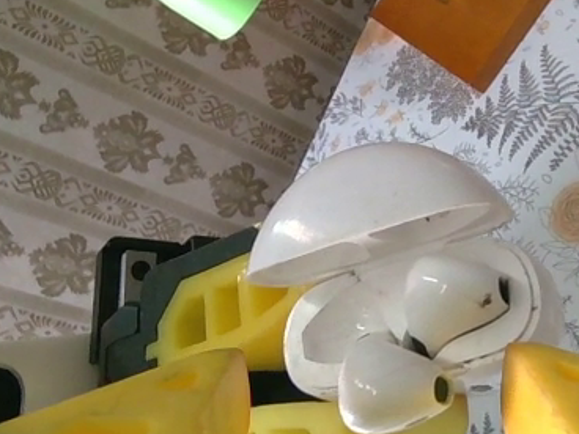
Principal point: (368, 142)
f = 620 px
Input: Provide the 3D position vector of the lid in the camera's frame, axes x right, y down, z forward, in millimeters.
Output: (2, 9, 95)
Input: In millimeters, what is the displacement from the camera's optical center to the white earbud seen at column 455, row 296? Use the axes x right, y down, z forward.
Output: (13, 23, 92)
